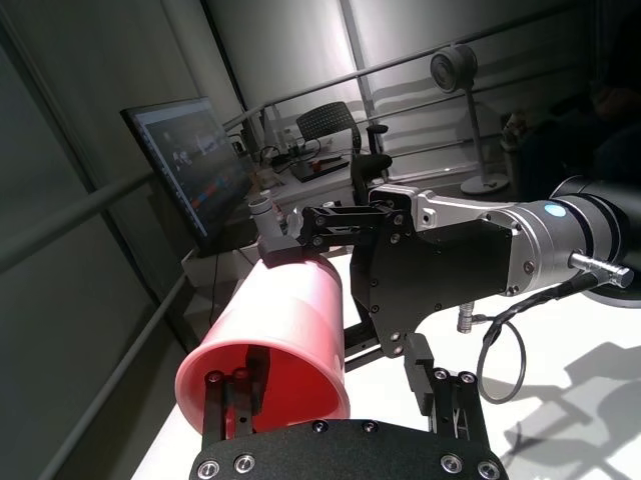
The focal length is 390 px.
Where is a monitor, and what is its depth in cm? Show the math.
Location: (187, 149)
Edge pixels: (163, 104), (229, 216)
Size in the image = sqrt((229 - 163)^2 + (216 - 104)^2) = 130 px
Real size ≈ 35.7 cm
Depth = focal length * real size / size in the image = 390 * 35.7 / 130 = 107.1 cm
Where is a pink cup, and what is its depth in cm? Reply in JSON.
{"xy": [285, 309], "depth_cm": 15.0}
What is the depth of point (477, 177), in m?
3.079
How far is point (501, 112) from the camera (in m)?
2.963
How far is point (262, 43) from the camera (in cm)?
319.5
